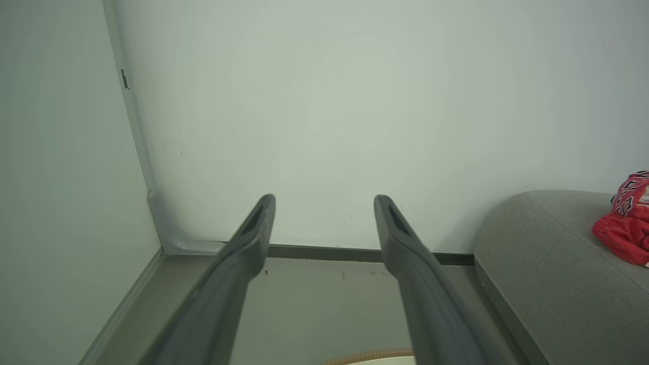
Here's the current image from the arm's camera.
Operator: depth of the seat at (547,274)
Give it in centimeters. Just the number.
Robot: 48.4
Operator: Measure the straight-line distance from the seat at (547,274) to the spot at pixel (547,134). Give it in centimeters. Just the number.
Robot: 36.0
Operator: How far away from the viewer does the spot at pixel (547,134) sit (centimeters)? Just the number.
Robot: 60.7
Operator: Which one is closer up, the spot at pixel (419,201) or the spot at pixel (570,352)?
Robot: spot at pixel (570,352)
Operator: i need the depth for the spot at pixel (526,185)
Give it in centimeters. Just the number.
Robot: 68.5
